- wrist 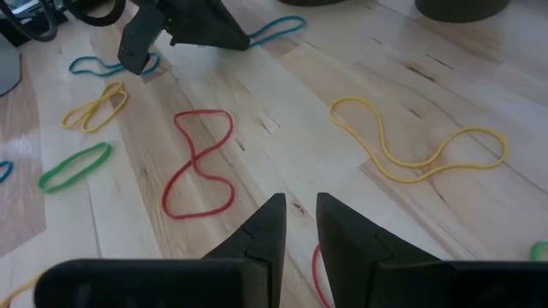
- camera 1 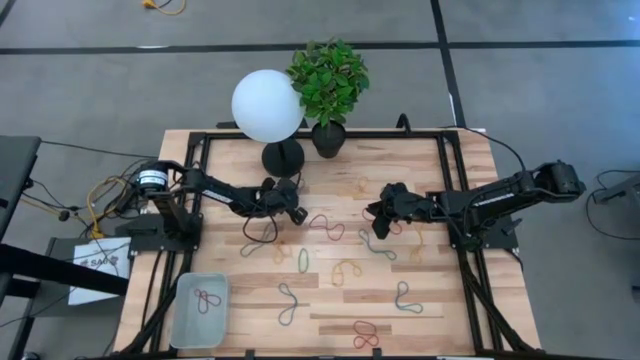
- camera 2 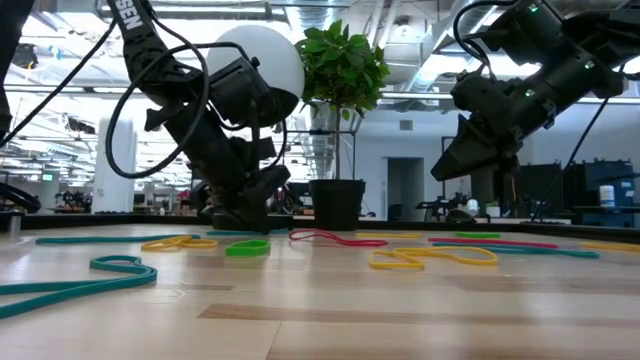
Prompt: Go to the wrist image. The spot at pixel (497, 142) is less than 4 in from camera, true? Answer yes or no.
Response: No.

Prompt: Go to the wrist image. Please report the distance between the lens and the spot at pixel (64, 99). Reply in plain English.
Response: 13.4 in.

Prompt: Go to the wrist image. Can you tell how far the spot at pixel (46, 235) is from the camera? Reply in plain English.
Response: The camera is 9.3 in from the spot at pixel (46, 235).

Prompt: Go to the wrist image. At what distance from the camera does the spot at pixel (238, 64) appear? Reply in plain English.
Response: I'd say 11.8 in.

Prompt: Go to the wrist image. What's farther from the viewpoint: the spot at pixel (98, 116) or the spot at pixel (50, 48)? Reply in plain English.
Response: The spot at pixel (50, 48) is further away.

